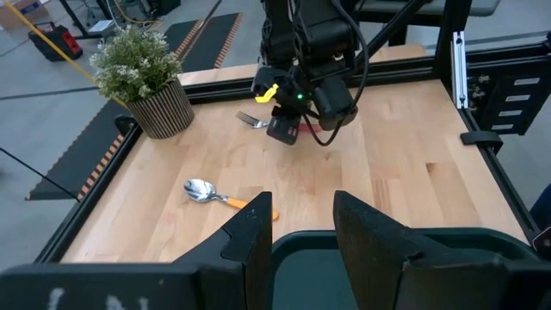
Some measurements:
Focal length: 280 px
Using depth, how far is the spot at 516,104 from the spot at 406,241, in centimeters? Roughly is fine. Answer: 77 centimeters.
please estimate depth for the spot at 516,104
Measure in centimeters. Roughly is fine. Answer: 62 centimeters.
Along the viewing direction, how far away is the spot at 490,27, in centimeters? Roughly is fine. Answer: 231 centimeters.
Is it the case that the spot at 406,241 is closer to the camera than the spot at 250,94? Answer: Yes.
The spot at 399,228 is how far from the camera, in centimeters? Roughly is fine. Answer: 7 centimeters.
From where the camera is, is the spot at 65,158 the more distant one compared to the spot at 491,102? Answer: Yes.
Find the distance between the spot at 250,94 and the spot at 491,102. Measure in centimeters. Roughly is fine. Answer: 56 centimeters.
